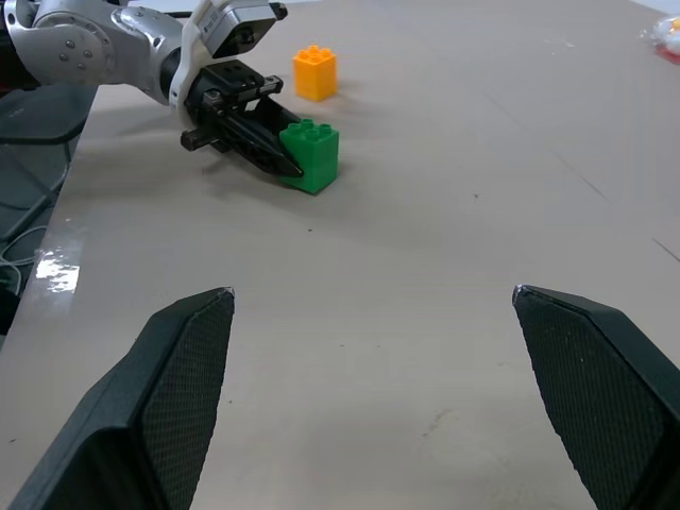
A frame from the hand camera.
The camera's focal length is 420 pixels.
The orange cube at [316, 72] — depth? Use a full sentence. The depth of the orange cube at [316, 72] is 0.387 metres.
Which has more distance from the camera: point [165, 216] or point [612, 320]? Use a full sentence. Between point [612, 320] and point [165, 216], the greater distance from the camera belongs to point [165, 216].
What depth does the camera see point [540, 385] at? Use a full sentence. From the look of it, point [540, 385] is 0.092 metres from the camera.
